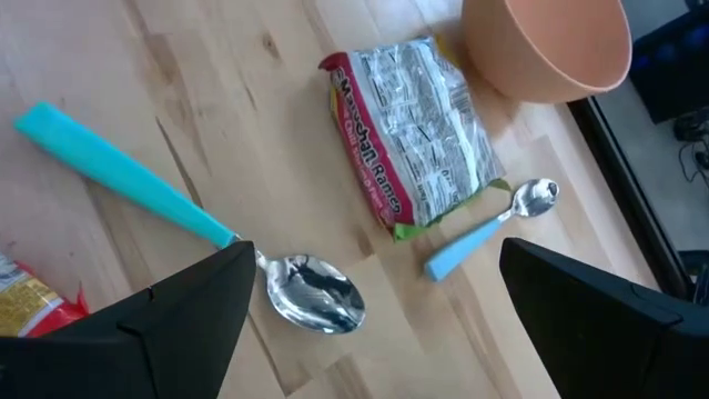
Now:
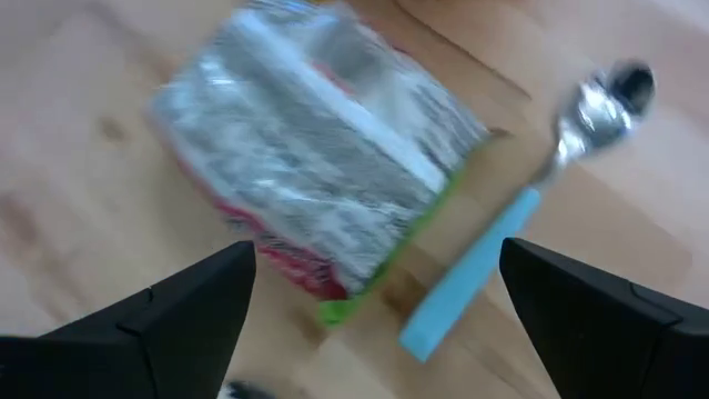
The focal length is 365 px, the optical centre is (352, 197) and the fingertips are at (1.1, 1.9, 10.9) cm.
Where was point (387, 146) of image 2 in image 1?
[466, 156]
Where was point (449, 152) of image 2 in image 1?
[483, 177]
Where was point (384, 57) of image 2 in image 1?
[473, 114]
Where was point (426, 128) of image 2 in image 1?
[479, 158]
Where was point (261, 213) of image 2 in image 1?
[395, 154]
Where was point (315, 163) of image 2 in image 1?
[437, 145]
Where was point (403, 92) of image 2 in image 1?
[476, 134]
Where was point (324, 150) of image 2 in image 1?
[443, 140]
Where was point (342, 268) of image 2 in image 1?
[426, 207]
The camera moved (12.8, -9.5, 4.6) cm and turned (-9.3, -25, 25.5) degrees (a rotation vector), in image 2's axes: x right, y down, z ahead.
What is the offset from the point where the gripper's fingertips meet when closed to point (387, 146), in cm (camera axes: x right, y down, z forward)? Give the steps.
In image 1: (466, 156)
Lens distortion: small
Without the rotation = (466, 156) rotated by (9.3, 25, -25.5) degrees = (632, -29)
Parallax in x = 632 - 387 = 245 px
Pixels from centre = 632 - 352 = 280 px
Depth = (focal length * move right - pixels from centre * move ahead) / parallax = (365 * 12.8 - 280 * 4.6) / 245 = (4672 - 1288) / 245 = 3384 / 245 = 13.8 cm
Right of the camera = (x - centre x) * depth / focal length = (387 - 352) * 13.8 / 365 = 1.3 cm
Down from the camera = (y - centre y) * depth / focal length = (146 - 197) * 13.8 / 365 = -1.9 cm
Offset = (right, down, depth) - fingertips = (1.3, -1.9, 13.8) - (1.1, 1.9, 10.9) = (0.2, -3.8, 2.9) cm
Between the fingers? no
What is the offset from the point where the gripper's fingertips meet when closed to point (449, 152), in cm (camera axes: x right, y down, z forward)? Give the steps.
In image 1: (483, 177)
Lens distortion: small
Without the rotation = (483, 177) rotated by (9.3, 25, -25.5) degrees = (670, -17)
Parallax in x = 670 - 449 = 221 px
Pixels from centre = 670 - 352 = 318 px
Depth = (focal length * move right - pixels from centre * move ahead) / parallax = (365 * 12.8 - 318 * 4.6) / 221 = (4672 - 1462.8) / 221 = 3209.2 / 221 = 14.5 cm
Right of the camera = (x - centre x) * depth / focal length = (449 - 352) * 14.5 / 365 = 3.9 cm
Down from the camera = (y - centre y) * depth / focal length = (152 - 197) * 14.5 / 365 = -1.8 cm
Offset = (right, down, depth) - fingertips = (3.9, -1.8, 14.5) - (1.1, 1.9, 10.9) = (2.8, -3.7, 3.6) cm
Between the fingers? no
